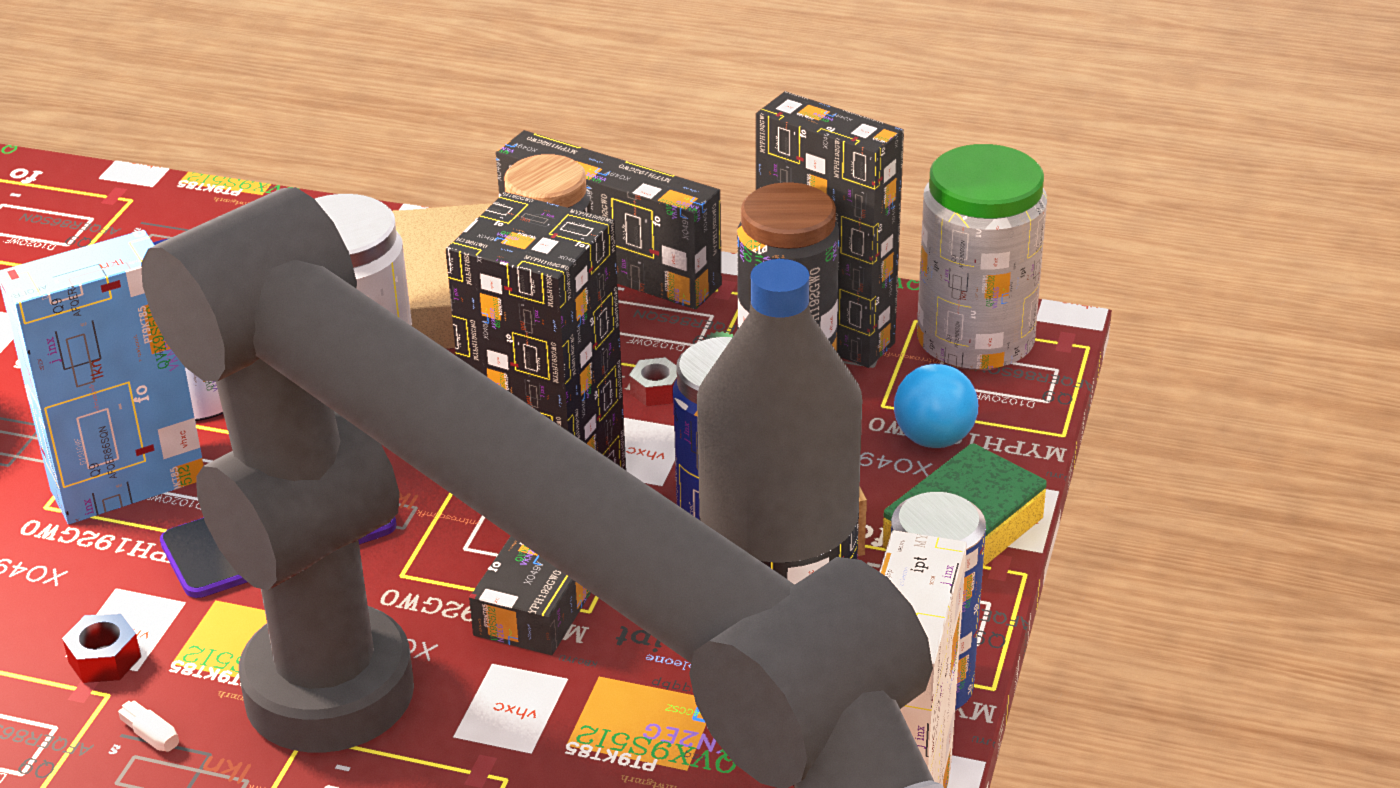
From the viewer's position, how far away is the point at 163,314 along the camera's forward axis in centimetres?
119.7

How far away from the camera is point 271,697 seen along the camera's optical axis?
4.323ft

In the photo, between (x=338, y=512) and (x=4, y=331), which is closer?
(x=338, y=512)

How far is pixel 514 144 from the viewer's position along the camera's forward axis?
5.625 ft

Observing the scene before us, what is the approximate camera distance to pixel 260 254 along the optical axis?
3.830ft

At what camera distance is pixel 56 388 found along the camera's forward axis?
1.439 meters

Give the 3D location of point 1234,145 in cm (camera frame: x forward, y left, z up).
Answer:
(358.0, -84.0, 39.1)

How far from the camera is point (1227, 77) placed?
375.4 centimetres

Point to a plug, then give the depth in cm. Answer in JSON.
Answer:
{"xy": [149, 726], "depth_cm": 133.1}

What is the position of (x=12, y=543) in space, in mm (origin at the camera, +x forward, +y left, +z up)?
(1486, 448, -98)

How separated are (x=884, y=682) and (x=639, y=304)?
2.286 feet

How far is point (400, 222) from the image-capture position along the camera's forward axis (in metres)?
1.718

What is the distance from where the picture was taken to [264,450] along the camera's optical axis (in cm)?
122.3

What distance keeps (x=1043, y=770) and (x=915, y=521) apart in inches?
51.59

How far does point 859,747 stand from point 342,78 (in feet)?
9.664

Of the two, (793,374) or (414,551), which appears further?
(414,551)

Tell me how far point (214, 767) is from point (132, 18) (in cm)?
289.5

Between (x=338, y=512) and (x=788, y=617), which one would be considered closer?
(x=788, y=617)
